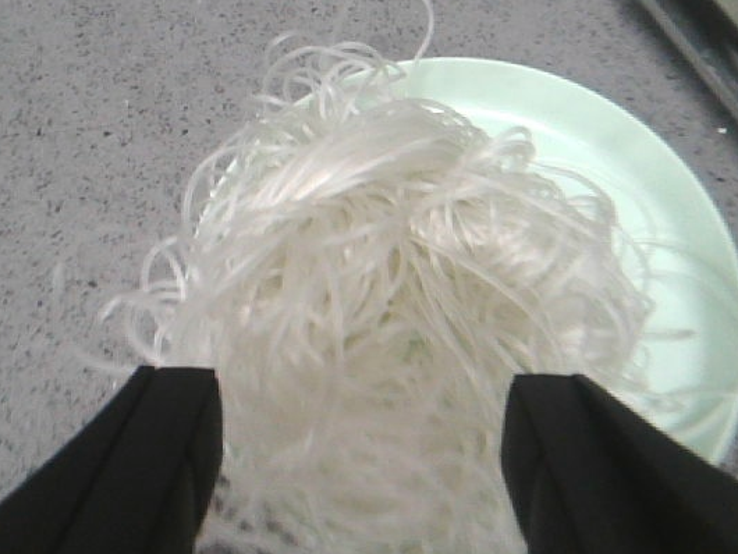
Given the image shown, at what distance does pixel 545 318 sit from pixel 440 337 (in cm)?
2.8

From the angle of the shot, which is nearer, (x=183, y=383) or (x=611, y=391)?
(x=183, y=383)

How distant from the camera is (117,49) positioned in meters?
0.30

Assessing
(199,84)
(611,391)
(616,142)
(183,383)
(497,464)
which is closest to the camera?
(183,383)

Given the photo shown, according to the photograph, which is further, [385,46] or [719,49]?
[385,46]

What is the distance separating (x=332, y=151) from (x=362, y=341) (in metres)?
0.06

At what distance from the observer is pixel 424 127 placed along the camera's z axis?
193 millimetres

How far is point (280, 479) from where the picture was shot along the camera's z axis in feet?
0.65

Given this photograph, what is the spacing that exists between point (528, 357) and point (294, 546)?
93 mm

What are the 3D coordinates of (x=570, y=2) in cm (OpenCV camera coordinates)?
(8.9, -12.1, 30.0)

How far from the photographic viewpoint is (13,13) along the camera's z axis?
1.006ft

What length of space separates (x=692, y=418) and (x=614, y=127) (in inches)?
4.19

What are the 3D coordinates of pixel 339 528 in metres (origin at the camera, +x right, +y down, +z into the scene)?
(-0.008, 0.071, 0.196)

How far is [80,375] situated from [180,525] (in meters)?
0.17

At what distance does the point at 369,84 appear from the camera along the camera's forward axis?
0.858 ft

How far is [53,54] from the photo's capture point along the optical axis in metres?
0.30

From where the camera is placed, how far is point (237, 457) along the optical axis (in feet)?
0.66

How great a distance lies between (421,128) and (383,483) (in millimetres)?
100

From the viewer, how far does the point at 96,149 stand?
0.902 ft

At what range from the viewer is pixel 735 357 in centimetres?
21.8

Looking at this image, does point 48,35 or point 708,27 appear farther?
point 48,35

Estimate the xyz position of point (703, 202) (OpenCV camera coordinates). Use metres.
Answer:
(0.115, -0.026, 0.235)

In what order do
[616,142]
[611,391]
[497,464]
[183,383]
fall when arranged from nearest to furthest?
[183,383], [497,464], [611,391], [616,142]
